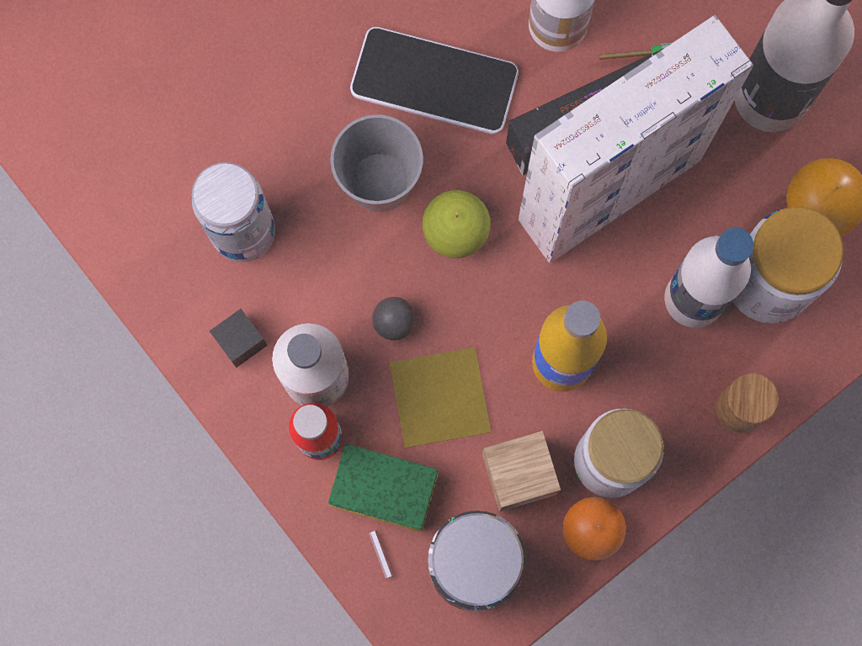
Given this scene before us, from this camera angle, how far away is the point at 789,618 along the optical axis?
229.1 cm

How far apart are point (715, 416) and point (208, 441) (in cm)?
94.5

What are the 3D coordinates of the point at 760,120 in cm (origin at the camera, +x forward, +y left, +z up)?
(164.1, -32.9, 20.2)

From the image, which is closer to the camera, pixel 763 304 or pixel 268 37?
pixel 763 304

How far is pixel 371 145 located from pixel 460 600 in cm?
47.3

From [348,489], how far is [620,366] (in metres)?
0.296

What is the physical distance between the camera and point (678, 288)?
5.069 ft

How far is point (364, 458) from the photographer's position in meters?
1.569

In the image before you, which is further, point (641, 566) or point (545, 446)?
point (641, 566)

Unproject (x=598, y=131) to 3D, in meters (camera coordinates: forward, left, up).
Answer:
(1.365, -0.139, 0.159)

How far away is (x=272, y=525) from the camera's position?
231.8 centimetres

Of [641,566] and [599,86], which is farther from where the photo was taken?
[641,566]

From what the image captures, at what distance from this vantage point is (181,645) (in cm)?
228.8

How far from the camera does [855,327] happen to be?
1.627m

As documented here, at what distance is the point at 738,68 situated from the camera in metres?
1.375

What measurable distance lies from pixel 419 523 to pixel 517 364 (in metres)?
0.189

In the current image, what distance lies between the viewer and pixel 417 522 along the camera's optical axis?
1.558 m
